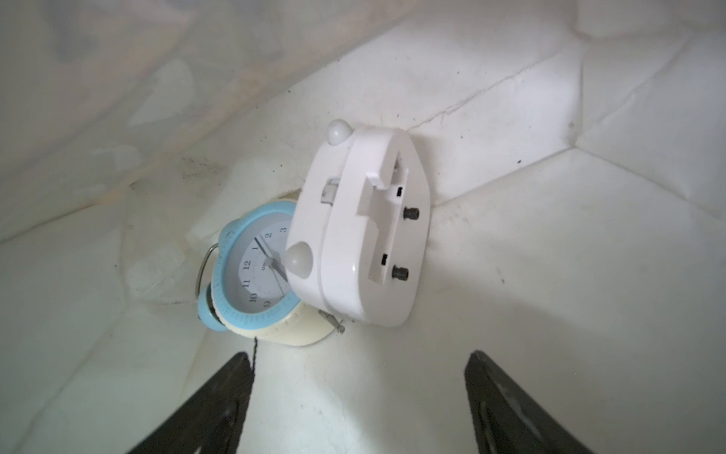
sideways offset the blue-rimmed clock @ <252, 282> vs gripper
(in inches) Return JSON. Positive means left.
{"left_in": 2.5}
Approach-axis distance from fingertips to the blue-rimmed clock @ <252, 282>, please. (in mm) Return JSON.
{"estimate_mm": 57}
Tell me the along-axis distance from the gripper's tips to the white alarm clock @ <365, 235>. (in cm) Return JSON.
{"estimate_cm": 3.5}
